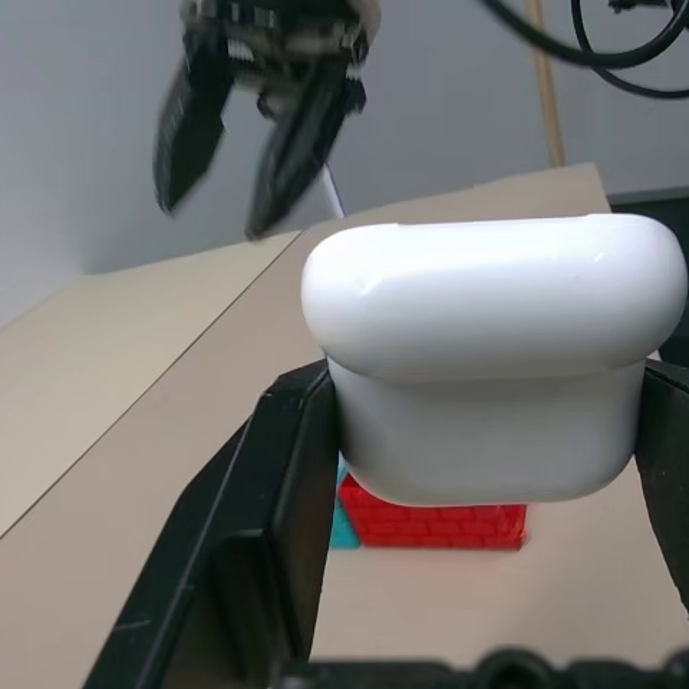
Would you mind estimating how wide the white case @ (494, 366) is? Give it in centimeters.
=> around 4.5 centimetres
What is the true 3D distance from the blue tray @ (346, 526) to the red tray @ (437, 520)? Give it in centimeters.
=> around 4.1 centimetres
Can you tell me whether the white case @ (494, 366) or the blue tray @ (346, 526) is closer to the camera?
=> the white case
